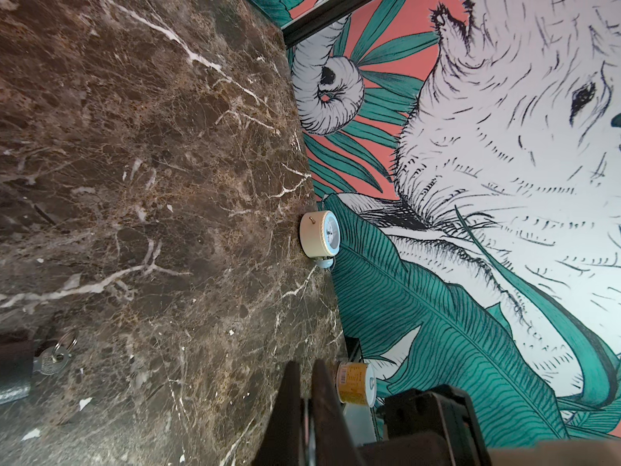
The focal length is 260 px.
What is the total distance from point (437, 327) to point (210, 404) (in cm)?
50.4

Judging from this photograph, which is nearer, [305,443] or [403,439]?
[305,443]

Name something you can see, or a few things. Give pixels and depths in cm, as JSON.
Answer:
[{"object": "key", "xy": [51, 359], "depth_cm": 17.6}]

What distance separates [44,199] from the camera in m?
0.18

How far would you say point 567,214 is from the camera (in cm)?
46.7

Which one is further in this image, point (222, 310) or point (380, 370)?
point (380, 370)

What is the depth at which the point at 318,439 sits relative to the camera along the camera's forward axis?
0.06m

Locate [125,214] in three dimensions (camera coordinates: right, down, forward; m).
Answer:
(-0.168, -0.016, 0.233)

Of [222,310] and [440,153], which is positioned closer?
[222,310]

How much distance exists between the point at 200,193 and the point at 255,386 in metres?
0.24

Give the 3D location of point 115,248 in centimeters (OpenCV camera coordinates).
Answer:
(-16.9, 1.2, 22.3)

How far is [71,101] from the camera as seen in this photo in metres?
0.21

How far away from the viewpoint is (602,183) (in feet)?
1.44

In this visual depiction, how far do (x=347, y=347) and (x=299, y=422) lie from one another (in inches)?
25.35

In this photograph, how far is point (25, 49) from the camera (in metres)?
0.18

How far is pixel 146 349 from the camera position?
0.775 feet

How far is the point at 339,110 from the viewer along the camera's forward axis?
61.0cm

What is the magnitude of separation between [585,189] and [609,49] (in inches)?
7.92
